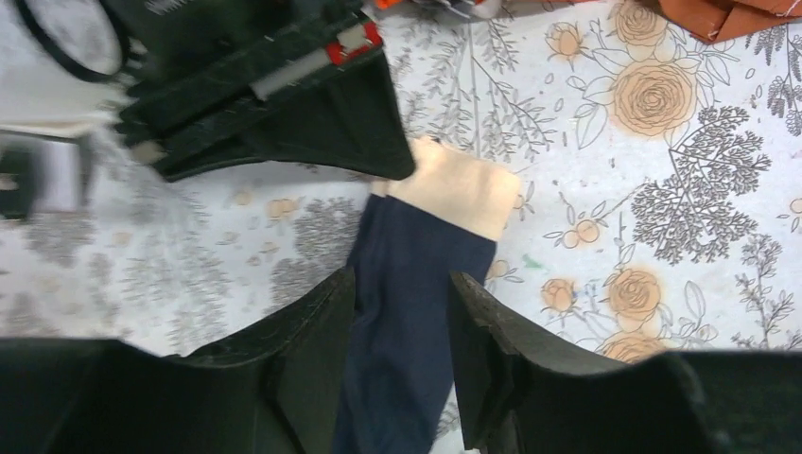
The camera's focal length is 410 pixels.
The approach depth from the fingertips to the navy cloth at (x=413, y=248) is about 61 mm.
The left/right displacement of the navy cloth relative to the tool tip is 8 mm right.
